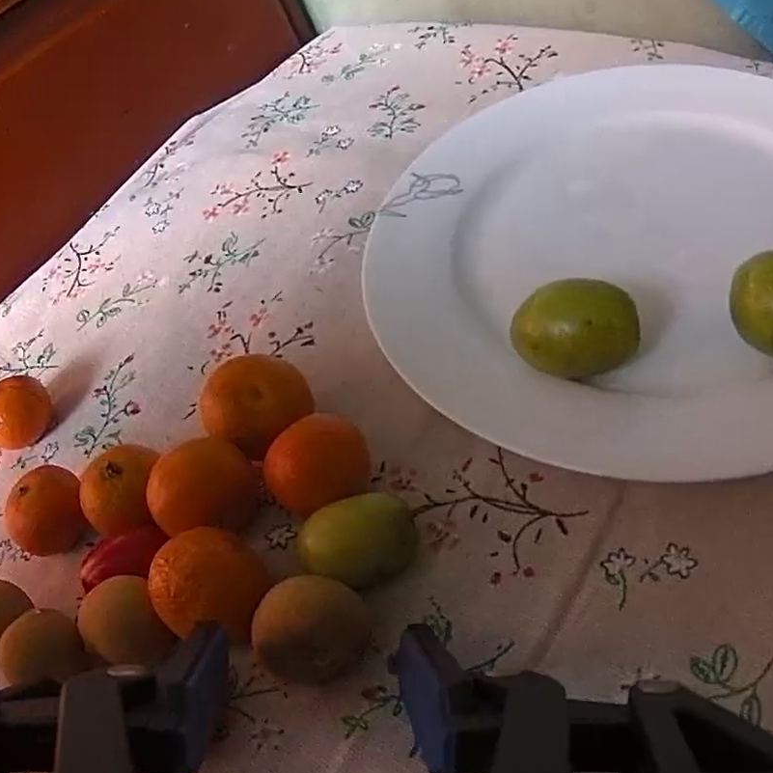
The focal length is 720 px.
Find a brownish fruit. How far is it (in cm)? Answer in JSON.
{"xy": [309, 627], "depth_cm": 16.3}
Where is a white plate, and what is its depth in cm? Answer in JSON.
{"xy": [656, 141], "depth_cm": 23.3}
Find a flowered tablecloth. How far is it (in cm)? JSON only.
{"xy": [753, 593], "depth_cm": 14.3}
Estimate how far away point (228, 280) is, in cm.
30.2
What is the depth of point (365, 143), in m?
0.321
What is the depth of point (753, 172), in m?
0.205
